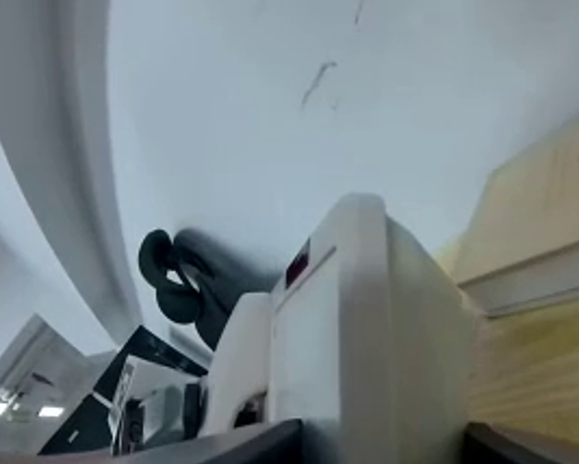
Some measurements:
Find the real distance, not the image one, between the surface at (x=560, y=387) and the surface at (x=439, y=16). Measure in centimeters.
About 30.4 centimetres.

Quick one: depth of the surface at (x=113, y=276), in centimeters?
About 148.9 centimetres.

Please tell me whether the surface at (x=525, y=183) or the surface at (x=562, y=170) is farther from the camera.
The surface at (x=525, y=183).

At what distance from the camera does the surface at (x=183, y=50) appear, in centimeters?
About 42.6 centimetres.

What's the depth to the surface at (x=560, y=387), in centimeters?
About 12.9 centimetres.

In this picture, how far from the camera is the surface at (x=439, y=16), in centimeters?
About 24.2 centimetres.

Estimate how far from the lens the surface at (x=480, y=74) is. Measure in centimeters.
About 25.1 centimetres.

I need the actual distance from the surface at (x=525, y=183) to the surface at (x=183, y=50), not the on-screen one. Measure in centimeters.
About 43.8 centimetres.

